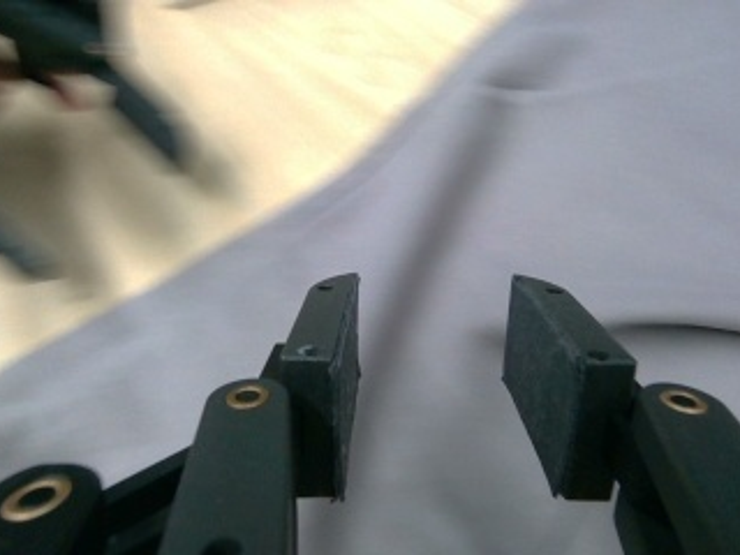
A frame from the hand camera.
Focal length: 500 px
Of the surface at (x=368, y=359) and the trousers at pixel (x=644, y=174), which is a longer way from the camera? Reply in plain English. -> The trousers at pixel (x=644, y=174) is deeper.
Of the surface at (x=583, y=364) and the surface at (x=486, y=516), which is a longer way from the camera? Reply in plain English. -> the surface at (x=486, y=516)
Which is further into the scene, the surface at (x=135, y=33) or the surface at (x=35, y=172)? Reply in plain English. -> The surface at (x=135, y=33).
